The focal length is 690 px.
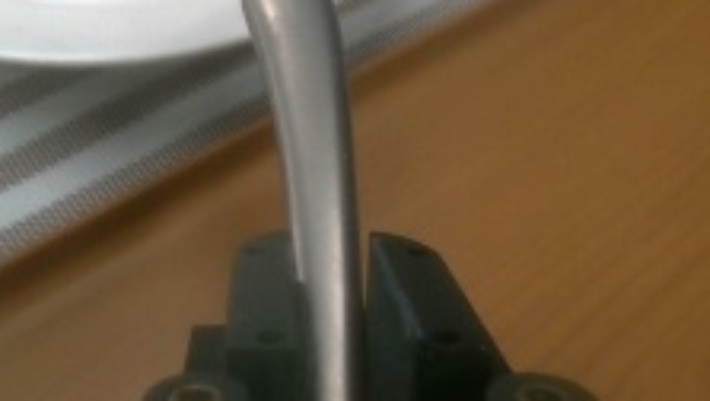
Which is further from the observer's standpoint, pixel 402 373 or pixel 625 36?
pixel 625 36

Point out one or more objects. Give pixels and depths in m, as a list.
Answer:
- metal utensil handle [310, 167]: 0.099 m

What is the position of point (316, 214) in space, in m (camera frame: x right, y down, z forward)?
(-0.006, 0.002, 0.097)

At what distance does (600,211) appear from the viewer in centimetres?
20.4

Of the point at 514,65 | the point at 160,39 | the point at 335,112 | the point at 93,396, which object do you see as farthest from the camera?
the point at 514,65

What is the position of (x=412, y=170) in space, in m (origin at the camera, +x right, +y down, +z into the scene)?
(0.015, -0.008, 0.200)

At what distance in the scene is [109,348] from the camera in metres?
0.157

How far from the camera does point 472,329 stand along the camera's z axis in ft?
0.267

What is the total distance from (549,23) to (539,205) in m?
0.072

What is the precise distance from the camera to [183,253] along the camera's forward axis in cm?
17.3

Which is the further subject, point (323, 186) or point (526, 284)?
point (526, 284)

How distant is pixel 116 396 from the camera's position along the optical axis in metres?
0.151

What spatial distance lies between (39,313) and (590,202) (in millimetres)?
152

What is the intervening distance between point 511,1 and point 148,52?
4.88 inches

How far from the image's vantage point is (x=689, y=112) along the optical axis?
0.231 m

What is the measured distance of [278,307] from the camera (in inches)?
3.31

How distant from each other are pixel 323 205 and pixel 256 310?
21 mm

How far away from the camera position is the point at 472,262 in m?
0.188
